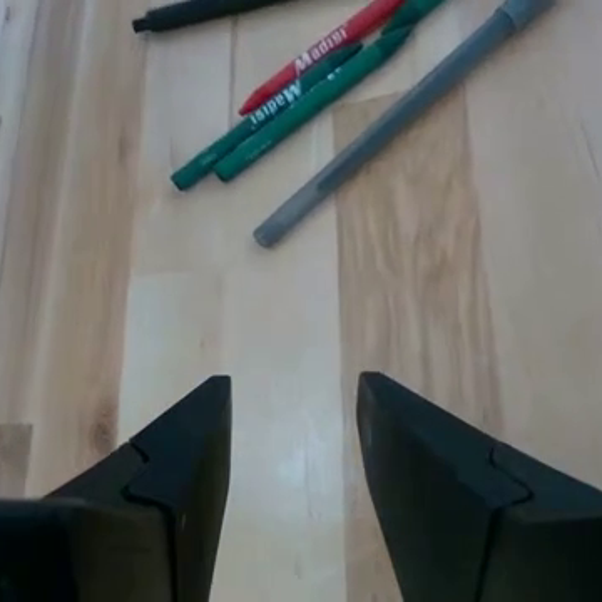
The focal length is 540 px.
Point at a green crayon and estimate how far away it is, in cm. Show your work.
Location: (372, 57)
Opposite edges: (218, 174), (410, 28)
Span in the image = √((410 - 218)² + (174 - 28)²) = 241 px
True span ≈ 8.7 cm
Depth = focal length · true span / span in the image = 540 · 8.7 / 241 = 19.5 cm
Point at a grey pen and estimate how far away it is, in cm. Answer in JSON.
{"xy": [286, 223], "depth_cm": 19.4}
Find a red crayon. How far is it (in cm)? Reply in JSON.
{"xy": [365, 24], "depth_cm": 20.1}
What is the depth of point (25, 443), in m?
0.223
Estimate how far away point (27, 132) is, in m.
0.274
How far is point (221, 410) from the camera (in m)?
0.088
